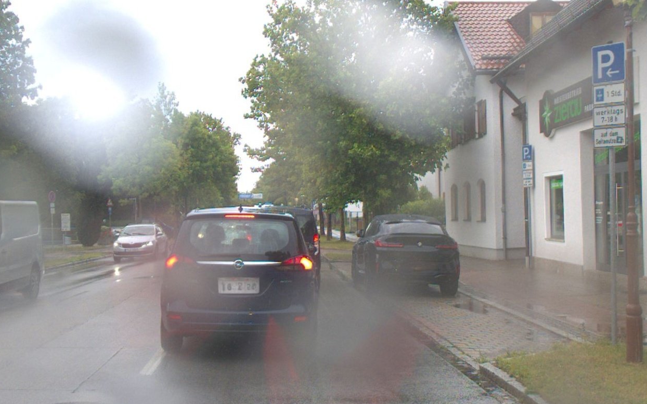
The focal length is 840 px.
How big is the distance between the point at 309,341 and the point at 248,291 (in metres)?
0.86

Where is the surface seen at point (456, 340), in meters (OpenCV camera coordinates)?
(1.71, 1.71, 10.93)

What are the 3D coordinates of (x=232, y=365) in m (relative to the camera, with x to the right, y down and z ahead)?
(-0.96, 1.65, 8.80)

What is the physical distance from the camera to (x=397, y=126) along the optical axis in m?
28.5

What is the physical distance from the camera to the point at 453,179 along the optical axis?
36101mm

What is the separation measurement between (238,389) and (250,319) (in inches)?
49.8

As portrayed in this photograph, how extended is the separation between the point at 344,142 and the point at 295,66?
3.18 meters

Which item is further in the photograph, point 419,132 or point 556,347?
point 419,132

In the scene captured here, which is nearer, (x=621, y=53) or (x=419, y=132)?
(x=621, y=53)

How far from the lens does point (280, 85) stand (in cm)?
2865

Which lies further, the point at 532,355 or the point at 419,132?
the point at 419,132

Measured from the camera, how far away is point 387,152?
1140 inches

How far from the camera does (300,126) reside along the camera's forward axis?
29181mm

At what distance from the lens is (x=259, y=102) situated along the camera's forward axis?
31.6 metres

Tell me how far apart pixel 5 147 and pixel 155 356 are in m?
25.7

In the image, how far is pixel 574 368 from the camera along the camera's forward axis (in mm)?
8091

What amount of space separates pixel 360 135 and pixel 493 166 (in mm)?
4645

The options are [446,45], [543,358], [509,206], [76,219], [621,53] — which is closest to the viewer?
[543,358]

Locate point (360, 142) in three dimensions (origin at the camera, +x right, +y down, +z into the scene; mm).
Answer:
(1288, -1995, 29356)

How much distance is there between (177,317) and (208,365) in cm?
60

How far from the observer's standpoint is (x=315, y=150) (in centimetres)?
3270

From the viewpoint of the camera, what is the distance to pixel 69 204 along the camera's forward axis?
4759 cm

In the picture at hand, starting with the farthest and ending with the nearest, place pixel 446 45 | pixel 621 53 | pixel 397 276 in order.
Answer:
pixel 446 45
pixel 397 276
pixel 621 53
